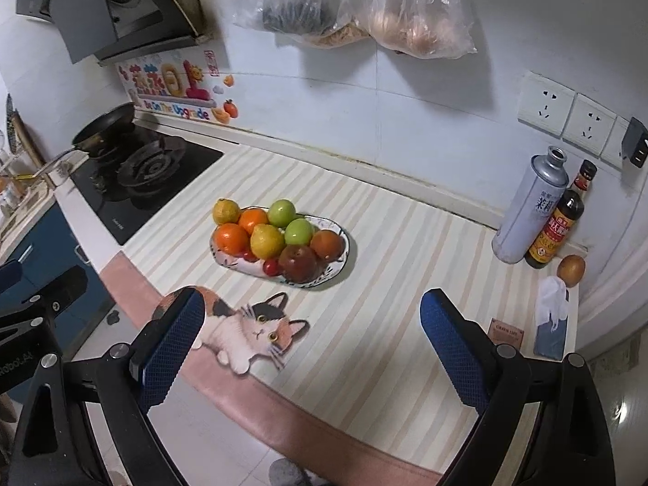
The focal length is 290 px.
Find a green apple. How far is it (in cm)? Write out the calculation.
Pixel: (299, 232)
Endpoints: (285, 231), (313, 231)
Apparent size = 313 - 285 = 28 px
Real size ≈ 5.1 cm
Distance = focal length * real size / apparent size = 290 * 5.1 / 28 = 52.8 cm
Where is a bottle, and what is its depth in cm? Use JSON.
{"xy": [546, 241], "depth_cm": 39.5}
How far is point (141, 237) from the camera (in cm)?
61.8
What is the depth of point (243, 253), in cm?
52.6
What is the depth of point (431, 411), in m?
0.317
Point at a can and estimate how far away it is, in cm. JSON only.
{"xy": [546, 179], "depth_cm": 32.7}
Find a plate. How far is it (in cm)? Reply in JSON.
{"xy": [238, 264], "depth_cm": 52.7}
